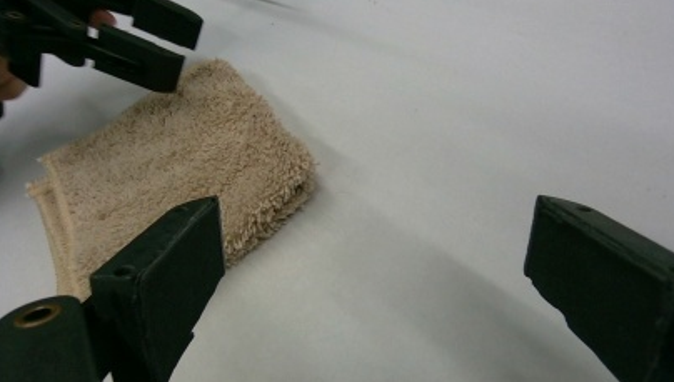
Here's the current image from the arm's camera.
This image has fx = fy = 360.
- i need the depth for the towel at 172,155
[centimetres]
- Somewhere near 20.3 cm.
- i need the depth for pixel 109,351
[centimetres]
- Somewhere near 6.2 cm.
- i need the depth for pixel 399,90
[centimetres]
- Somewhere near 19.9 cm.
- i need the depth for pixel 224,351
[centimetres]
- Somewhere near 14.4 cm.
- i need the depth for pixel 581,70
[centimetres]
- Somewhere near 17.5 cm.
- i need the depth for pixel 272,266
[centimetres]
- Somewhere near 15.9 cm.
